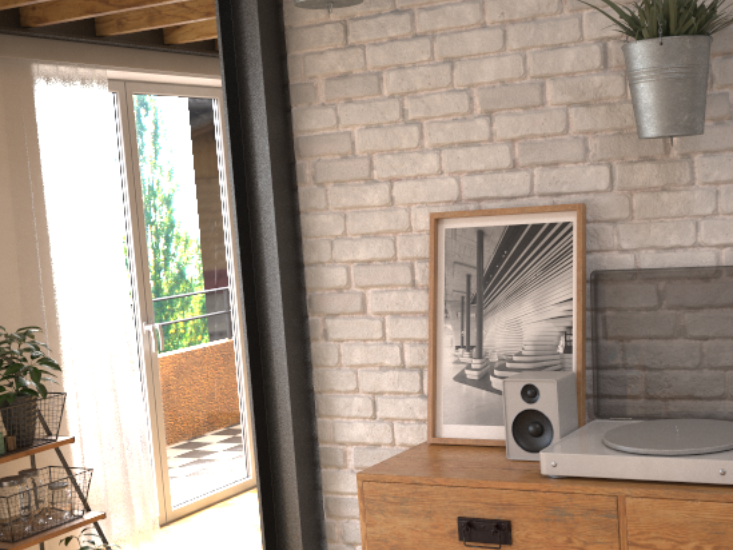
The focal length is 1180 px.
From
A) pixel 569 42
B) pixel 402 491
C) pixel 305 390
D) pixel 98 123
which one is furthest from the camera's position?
pixel 98 123

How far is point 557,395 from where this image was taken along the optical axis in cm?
262

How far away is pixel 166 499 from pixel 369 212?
3.39m

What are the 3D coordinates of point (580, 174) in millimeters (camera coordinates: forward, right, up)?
(2834, 515, 243)

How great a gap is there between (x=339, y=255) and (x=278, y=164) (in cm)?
29

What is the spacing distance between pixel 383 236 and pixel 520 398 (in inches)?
26.4

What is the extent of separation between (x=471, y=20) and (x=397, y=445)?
113 cm

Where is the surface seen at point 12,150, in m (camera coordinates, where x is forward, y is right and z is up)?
(5.00, -1.46, 0.51)

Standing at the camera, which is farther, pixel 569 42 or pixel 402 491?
pixel 569 42

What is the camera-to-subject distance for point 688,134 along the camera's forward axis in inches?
97.4

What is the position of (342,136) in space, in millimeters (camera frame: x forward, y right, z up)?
(3166, -63, 367)

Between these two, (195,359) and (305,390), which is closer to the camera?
(305,390)

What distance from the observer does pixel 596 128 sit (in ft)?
9.20

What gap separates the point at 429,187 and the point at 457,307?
1.08 feet

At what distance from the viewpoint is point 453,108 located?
2.99 m

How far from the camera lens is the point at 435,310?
2973 millimetres

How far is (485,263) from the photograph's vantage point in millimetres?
2923

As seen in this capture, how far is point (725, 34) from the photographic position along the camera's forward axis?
8.63 feet

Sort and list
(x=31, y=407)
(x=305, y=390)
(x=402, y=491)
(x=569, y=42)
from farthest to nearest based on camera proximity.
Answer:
(x=31, y=407) > (x=305, y=390) > (x=569, y=42) > (x=402, y=491)

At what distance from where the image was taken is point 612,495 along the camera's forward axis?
239 cm

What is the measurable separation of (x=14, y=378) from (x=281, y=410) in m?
1.76

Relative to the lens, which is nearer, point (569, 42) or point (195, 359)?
point (569, 42)

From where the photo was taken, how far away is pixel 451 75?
118 inches
